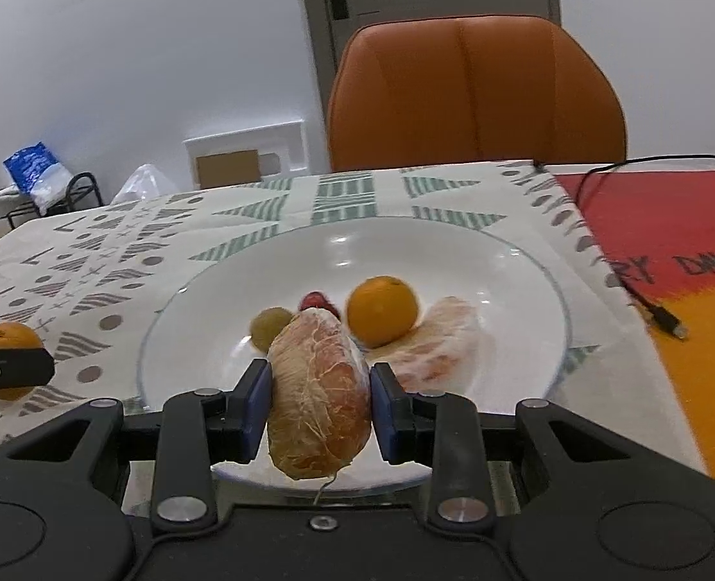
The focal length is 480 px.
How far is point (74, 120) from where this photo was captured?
1.63 m

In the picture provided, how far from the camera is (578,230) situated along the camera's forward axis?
0.984ft

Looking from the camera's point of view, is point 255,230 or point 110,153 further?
point 110,153

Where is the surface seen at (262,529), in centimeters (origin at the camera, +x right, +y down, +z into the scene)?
(-1.2, 3.1, 5.5)

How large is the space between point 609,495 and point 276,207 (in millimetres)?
410

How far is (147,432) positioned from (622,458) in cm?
8.7

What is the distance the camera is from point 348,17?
1.43 meters

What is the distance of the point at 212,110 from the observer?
1.61 m

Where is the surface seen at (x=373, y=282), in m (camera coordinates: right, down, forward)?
(0.008, -0.004, 0.243)

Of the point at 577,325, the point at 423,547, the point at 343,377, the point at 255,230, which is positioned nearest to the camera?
the point at 423,547

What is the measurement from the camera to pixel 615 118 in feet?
2.07

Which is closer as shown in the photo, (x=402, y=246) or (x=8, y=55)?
(x=402, y=246)

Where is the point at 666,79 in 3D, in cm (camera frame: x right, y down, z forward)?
(73.9, -47.4, 87.5)

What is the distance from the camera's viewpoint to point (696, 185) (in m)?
0.40

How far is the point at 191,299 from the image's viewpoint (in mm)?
263

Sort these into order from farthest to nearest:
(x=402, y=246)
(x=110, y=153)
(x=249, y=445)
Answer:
(x=110, y=153)
(x=402, y=246)
(x=249, y=445)

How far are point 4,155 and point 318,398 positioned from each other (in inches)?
92.20

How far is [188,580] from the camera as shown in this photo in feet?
0.15

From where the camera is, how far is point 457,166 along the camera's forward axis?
485mm

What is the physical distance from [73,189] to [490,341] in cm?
197.7

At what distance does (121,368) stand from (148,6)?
5.496 feet

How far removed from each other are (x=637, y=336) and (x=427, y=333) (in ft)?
0.35
